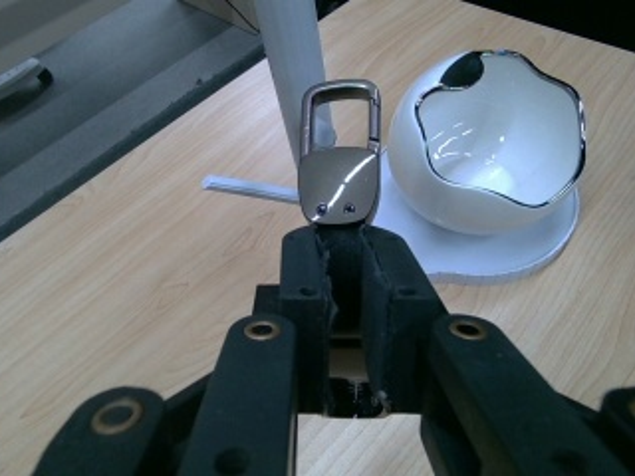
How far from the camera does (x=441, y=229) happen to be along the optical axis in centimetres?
34.4

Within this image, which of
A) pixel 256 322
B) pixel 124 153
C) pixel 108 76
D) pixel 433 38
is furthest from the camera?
pixel 108 76

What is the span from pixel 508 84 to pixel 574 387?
0.718 feet

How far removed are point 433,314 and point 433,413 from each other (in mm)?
17

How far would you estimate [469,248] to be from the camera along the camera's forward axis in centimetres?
33.3

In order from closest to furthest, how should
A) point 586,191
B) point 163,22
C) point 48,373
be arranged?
point 48,373, point 586,191, point 163,22

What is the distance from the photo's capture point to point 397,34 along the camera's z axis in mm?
525

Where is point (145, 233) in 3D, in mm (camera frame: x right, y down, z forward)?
(-161, -5, 394)

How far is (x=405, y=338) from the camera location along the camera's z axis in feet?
0.262

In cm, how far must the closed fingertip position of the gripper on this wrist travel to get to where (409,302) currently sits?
3.7

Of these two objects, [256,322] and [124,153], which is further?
[124,153]

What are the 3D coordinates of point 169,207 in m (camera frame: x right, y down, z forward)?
(-0.143, -0.030, 0.408)

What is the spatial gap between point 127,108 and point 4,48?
0.433 m

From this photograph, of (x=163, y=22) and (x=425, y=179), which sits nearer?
(x=425, y=179)

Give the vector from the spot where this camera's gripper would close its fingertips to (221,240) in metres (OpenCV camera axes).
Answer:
(-0.090, -0.004, 0.266)

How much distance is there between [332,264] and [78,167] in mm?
1485

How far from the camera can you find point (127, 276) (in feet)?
1.208

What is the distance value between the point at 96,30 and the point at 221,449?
7.387ft

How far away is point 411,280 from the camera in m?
0.085

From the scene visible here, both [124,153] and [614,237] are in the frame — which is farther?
[124,153]

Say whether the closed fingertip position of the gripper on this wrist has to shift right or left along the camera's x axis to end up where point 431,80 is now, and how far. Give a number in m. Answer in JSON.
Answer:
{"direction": "right", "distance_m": 0.072}

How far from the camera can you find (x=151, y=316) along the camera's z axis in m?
0.344

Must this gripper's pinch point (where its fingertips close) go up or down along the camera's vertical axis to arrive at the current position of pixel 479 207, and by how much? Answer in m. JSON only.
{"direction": "up", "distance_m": 0.026}

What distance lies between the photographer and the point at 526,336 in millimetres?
305

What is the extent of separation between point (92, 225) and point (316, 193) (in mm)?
363

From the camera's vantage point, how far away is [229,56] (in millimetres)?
1593

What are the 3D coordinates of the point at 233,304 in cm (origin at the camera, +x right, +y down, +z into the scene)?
(-6.8, 5.3, 34.2)
